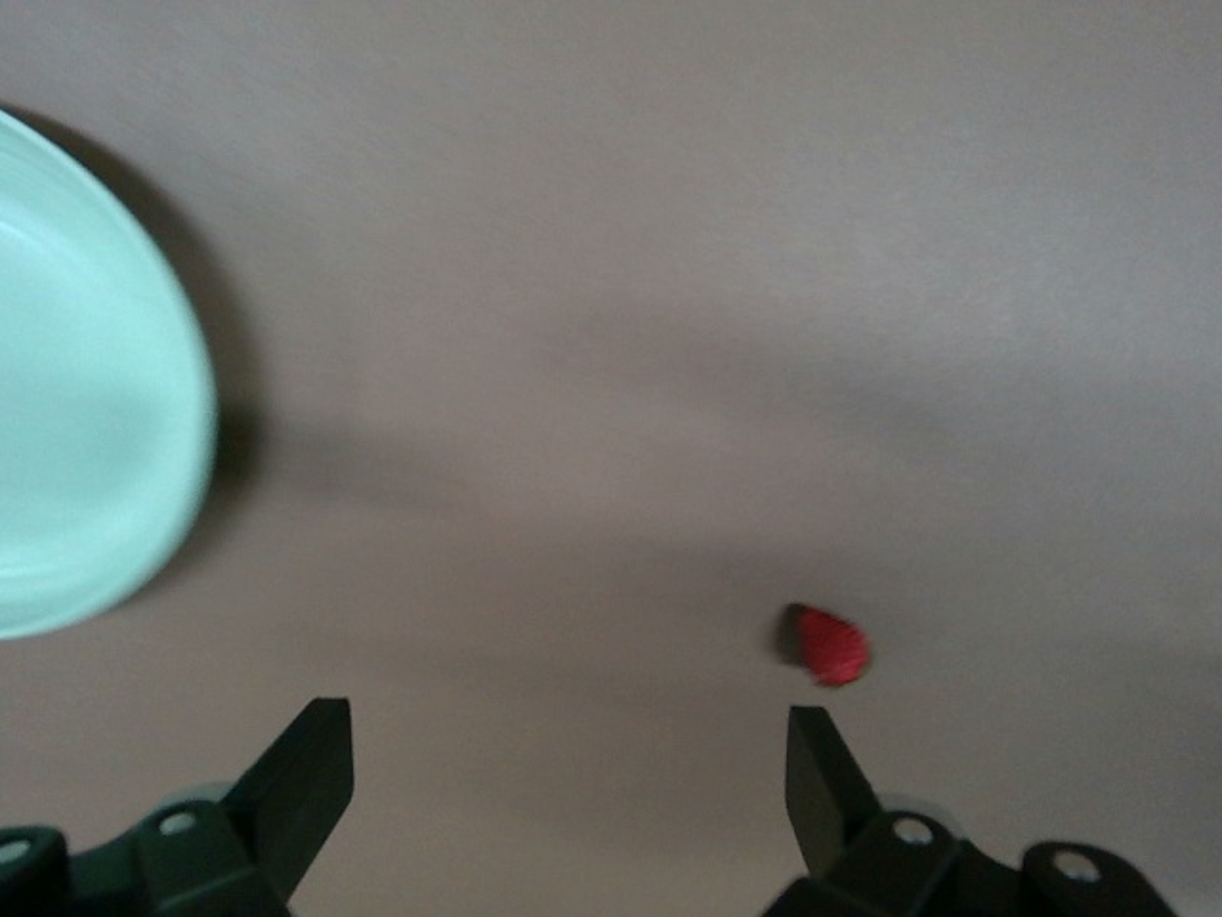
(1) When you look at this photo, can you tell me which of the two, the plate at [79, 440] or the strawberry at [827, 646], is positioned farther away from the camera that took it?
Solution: the strawberry
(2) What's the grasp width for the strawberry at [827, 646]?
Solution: around 3 centimeters
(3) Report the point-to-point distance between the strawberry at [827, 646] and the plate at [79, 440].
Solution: around 32 centimeters
